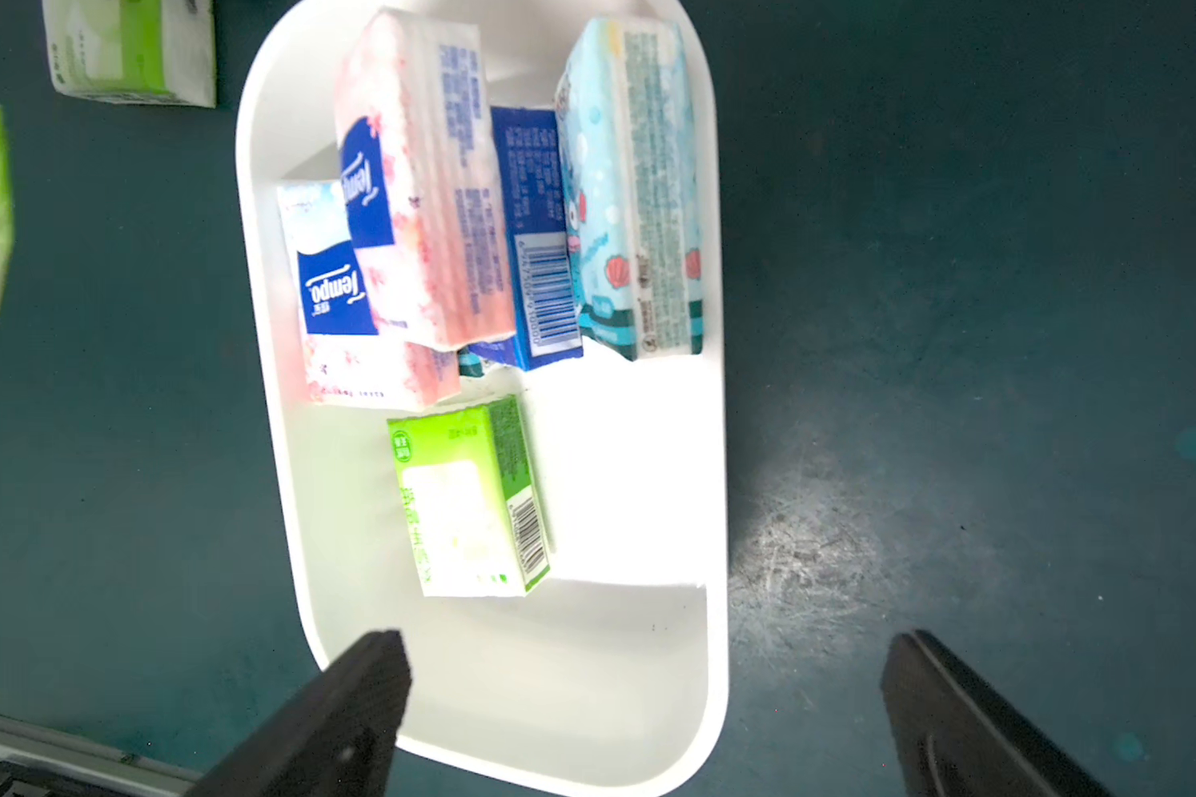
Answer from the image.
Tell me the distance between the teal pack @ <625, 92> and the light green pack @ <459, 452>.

144 mm

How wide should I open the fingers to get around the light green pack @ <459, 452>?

56 mm

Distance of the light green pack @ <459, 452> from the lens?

215 mm

